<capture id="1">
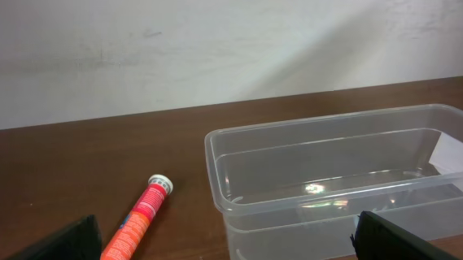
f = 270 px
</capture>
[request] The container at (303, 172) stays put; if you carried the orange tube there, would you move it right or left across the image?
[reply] right
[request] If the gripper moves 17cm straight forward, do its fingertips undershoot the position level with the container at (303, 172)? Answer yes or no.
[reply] Yes.
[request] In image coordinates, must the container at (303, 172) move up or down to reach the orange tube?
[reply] down
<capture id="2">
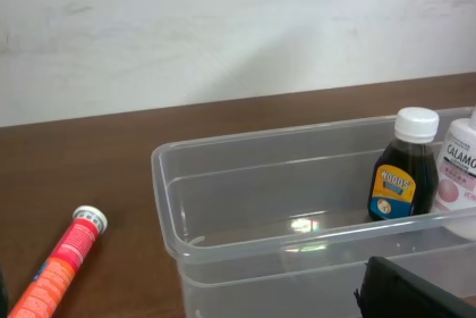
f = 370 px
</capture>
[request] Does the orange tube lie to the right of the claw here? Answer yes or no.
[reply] No.
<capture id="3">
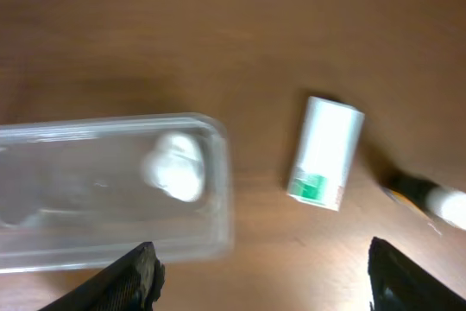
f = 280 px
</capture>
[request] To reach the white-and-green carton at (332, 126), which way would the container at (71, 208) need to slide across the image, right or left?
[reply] right
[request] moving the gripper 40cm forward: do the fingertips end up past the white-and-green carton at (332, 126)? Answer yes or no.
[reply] Yes.
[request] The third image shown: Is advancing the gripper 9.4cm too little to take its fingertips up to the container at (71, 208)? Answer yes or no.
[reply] Yes.
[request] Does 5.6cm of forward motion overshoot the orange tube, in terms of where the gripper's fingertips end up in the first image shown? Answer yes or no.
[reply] No.
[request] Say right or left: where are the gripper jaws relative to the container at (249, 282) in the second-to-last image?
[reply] left
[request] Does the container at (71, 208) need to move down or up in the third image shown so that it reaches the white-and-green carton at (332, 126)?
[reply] up
